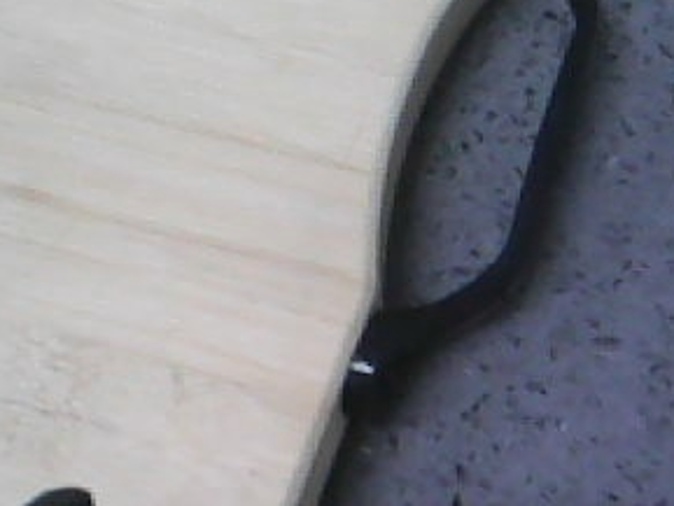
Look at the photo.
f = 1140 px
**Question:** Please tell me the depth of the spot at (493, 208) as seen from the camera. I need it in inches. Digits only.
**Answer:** 8

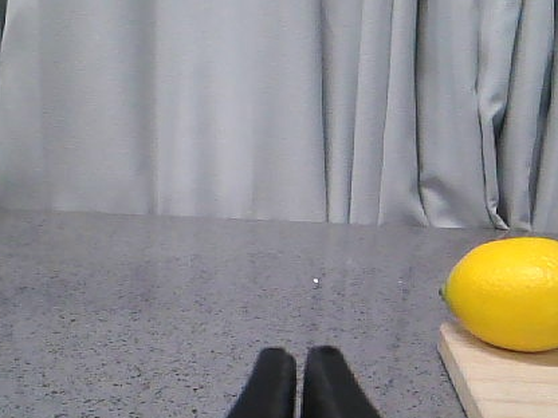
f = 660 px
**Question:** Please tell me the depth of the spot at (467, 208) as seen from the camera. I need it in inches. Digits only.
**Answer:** 29

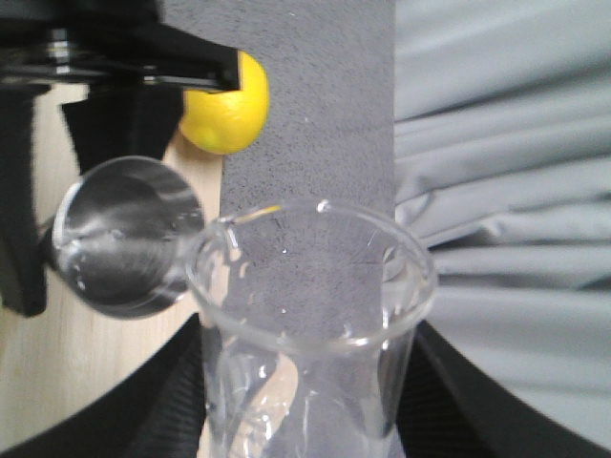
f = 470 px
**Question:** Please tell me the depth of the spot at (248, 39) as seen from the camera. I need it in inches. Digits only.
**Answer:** 17

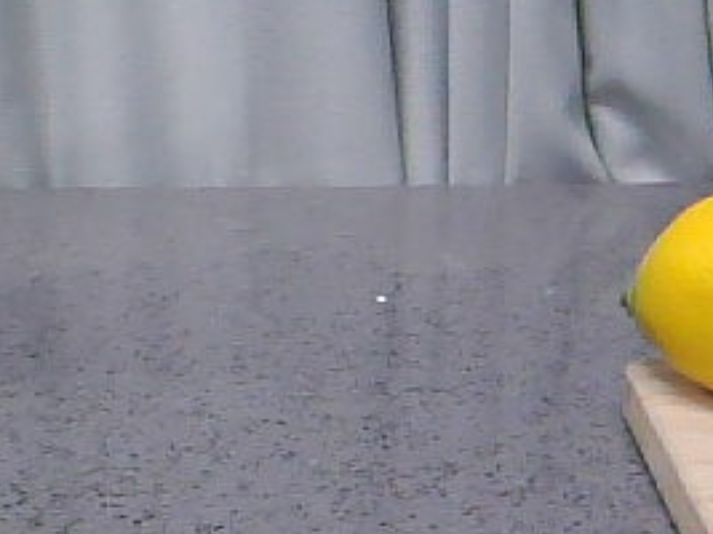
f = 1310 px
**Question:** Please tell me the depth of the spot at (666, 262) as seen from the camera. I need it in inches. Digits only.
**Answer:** 15

